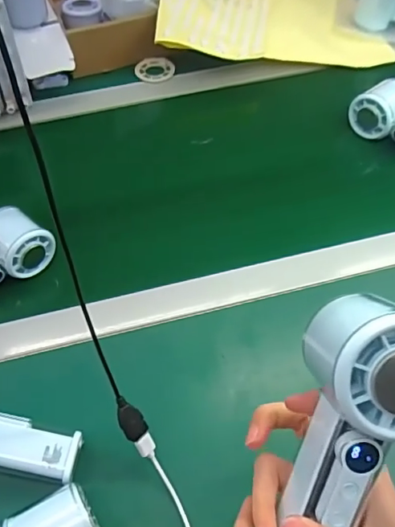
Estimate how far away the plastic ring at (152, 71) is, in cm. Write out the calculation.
Opposite edges: (133, 72), (175, 68)
True span ≈ 6.2 cm
Span in pixels = √((175 - 133)² + (72 - 68)²) = 42 px
Focal length ≈ 490 px
Depth = focal length · true span / span in pixels = 490 · 6.2 / 42 = 72.3 cm
